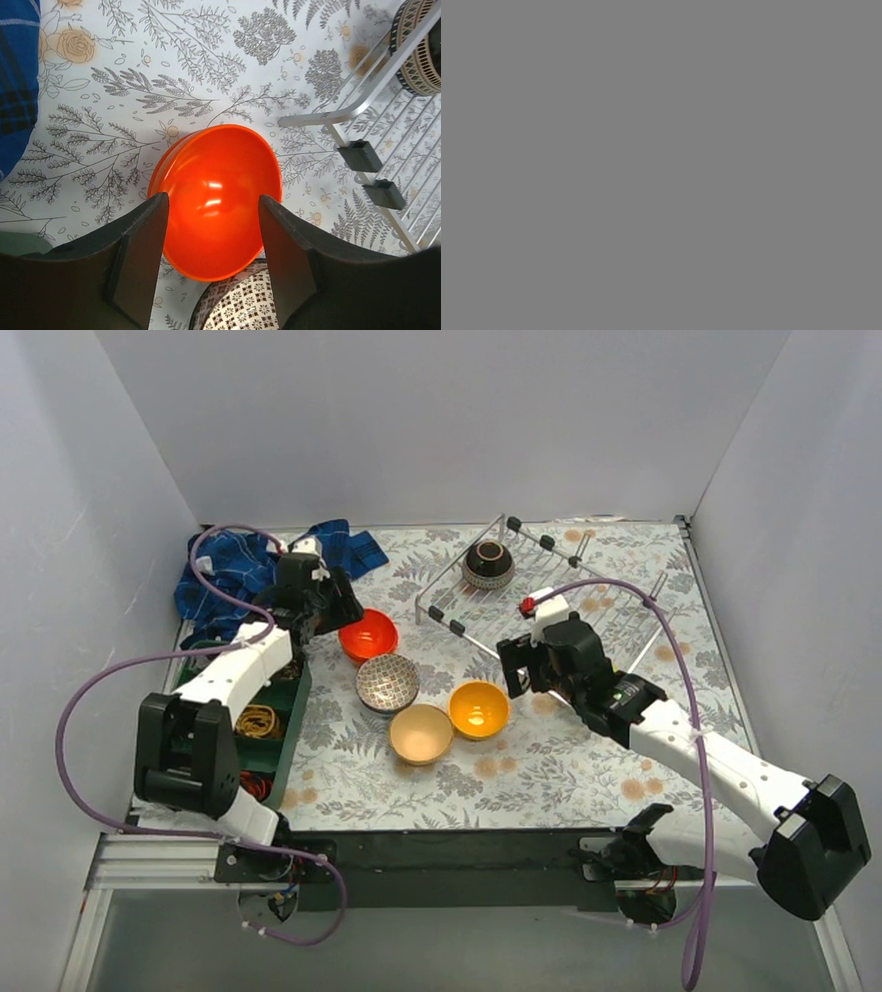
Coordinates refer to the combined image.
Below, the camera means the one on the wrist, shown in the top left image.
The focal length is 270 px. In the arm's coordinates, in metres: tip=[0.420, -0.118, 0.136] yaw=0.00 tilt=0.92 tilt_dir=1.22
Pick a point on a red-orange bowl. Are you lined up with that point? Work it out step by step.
Red-orange bowl: at (217, 199)
Spot straight below the gripper: (177, 187)
Offset right in the picture ≈ 0.034 m
Offset up in the picture ≈ -0.011 m
Picture right, in the arm's axes = (cos(yaw), sin(yaw)) = (cos(0.00), sin(0.00)) = (1.000, 0.000)
Picture up, in the arm's axes = (-sin(yaw), cos(yaw)) = (0.000, 1.000)
Move = offset right × picture right + offset up × picture up = 0.034 × (1.000, 0.000) + (-0.011) × (0.000, 1.000) = (0.034, -0.011) m
Target = tip + move = (0.420, -0.118) + (0.034, -0.011) = (0.454, -0.129) m
Length of the move = √(0.034² + (-0.011)²) = 0.036 m
Lined up (within 0.02 m)? 0.036 ≥ 0.02, so no
